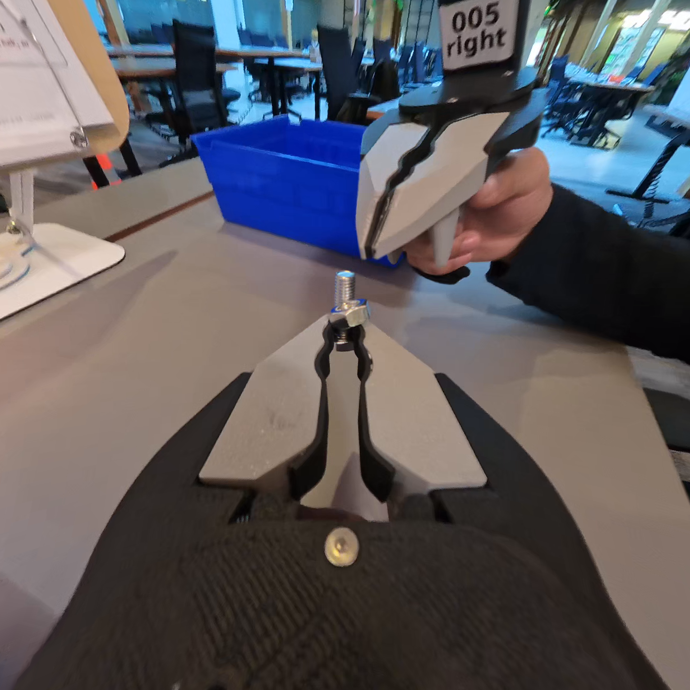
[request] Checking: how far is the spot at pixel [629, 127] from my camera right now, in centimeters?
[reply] 486 cm
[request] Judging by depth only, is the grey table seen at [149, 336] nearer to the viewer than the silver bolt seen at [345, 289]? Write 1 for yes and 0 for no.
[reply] 0
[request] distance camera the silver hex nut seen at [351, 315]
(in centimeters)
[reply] 12 cm
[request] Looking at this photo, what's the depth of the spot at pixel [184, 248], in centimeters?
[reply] 36 cm
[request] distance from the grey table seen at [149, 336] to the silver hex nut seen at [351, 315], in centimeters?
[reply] 22 cm
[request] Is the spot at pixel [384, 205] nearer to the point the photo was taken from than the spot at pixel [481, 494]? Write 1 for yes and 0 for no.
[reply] 0
